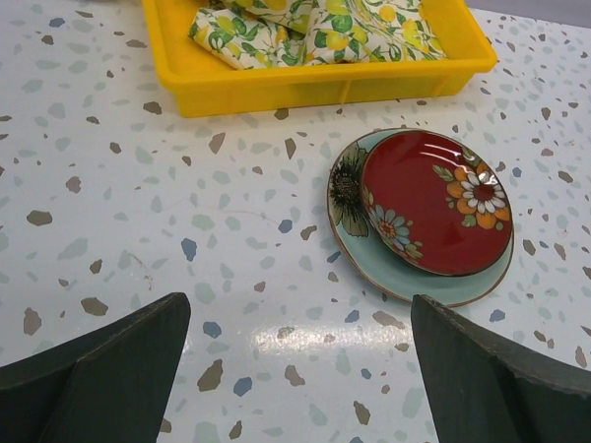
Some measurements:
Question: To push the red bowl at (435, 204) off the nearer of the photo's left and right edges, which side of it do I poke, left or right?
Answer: left

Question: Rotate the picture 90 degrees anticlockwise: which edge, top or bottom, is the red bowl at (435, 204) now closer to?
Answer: top

